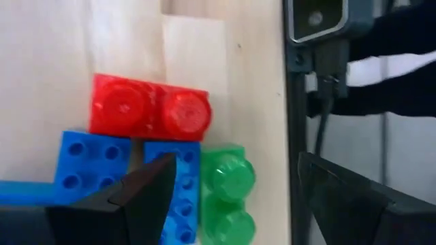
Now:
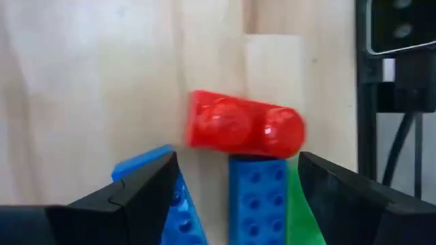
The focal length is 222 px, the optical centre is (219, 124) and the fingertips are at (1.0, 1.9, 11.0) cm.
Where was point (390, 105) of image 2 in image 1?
[313, 93]
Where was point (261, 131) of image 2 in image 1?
[162, 113]
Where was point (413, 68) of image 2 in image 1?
[326, 55]
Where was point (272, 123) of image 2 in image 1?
[173, 105]
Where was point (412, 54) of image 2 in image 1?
[324, 41]
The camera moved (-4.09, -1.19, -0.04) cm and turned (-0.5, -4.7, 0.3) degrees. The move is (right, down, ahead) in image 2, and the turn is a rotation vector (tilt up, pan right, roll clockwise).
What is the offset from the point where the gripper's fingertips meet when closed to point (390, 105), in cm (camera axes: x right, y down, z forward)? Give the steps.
In image 1: (313, 93)
Lens distortion: small
Without the rotation = (313, 93) rotated by (0.5, 4.7, -0.3) degrees = (335, 89)
Parallax in x = 335 - 390 = -55 px
Pixels from centre = 335 - 219 = 116 px
Depth = (focal length * move right - pixels from centre * move ahead) / parallax = (222 * (-4.09) - 116 * (-0.04)) / (-55) = (-907.98 - (-4.64)) / (-55) = -903.34 / (-55) = 16.4 cm
Right of the camera ≈ 12.9 cm
Down from the camera ≈ -1.4 cm
Offset = (right, down, depth) - fingertips = (12.9, -1.4, 16.4) - (1.0, 1.9, 11.0) = (11.9, -3.3, 5.4) cm
Between the fingers? no
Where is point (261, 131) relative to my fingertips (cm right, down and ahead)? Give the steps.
In image 1: (162, 113)
Lens distortion: small
Without the rotation = (162, 113) rotated by (0.5, 4.7, -0.3) degrees = (181, 112)
Parallax in x = 181 - 261 = -80 px
Pixels from centre = 181 - 219 = -38 px
Depth = (focal length * move right - pixels from centre * move ahead) / parallax = (222 * (-4.09) - (-38) * (-0.04)) / (-80) = (-907.98 - 1.52) / (-80) = -909.5 / (-80) = 11.4 cm
Right of the camera = (x - centre x) * depth / focal length = (261 - 219) * 11.4 / 222 = 2.2 cm
Down from the camera = (y - centre y) * depth / focal length = (131 - 124) * 11.4 / 222 = 0.4 cm
Offset = (right, down, depth) - fingertips = (2.2, 0.4, 11.4) - (1.0, 1.9, 11.0) = (1.2, -1.5, 0.4) cm
Between the fingers? maybe
